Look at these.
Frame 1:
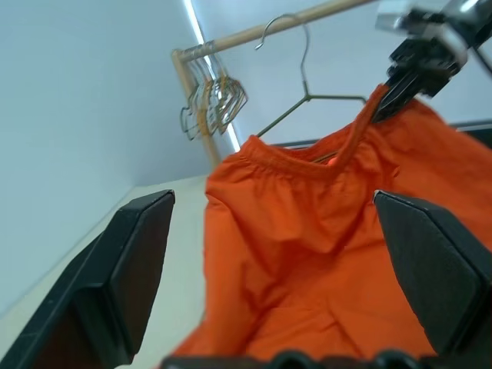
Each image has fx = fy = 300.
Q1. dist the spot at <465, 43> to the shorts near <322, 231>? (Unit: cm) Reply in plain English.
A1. Close to 22.7 cm.

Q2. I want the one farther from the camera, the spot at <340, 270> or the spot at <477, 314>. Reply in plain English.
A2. It's the spot at <340, 270>.

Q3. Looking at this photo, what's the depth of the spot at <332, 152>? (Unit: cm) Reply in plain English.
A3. 33.3 cm or so.

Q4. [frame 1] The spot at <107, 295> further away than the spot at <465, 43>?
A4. no

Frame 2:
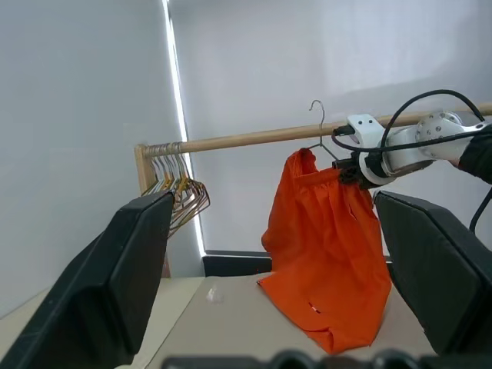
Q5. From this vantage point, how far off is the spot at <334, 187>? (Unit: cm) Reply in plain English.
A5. About 53.6 cm.

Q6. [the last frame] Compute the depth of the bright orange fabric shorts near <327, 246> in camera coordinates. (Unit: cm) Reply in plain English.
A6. Roughly 57.3 cm.

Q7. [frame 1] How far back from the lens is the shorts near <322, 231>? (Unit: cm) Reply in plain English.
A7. 33.5 cm or so.

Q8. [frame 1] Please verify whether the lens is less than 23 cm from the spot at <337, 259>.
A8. no

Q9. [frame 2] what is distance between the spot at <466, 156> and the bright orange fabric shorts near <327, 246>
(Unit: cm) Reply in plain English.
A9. roughly 29.3 cm

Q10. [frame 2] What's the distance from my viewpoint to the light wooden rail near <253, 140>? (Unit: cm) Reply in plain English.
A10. It's roughly 70.6 cm from the lens.

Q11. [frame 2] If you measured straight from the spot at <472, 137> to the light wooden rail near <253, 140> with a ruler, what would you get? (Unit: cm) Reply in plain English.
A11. Close to 44.2 cm.

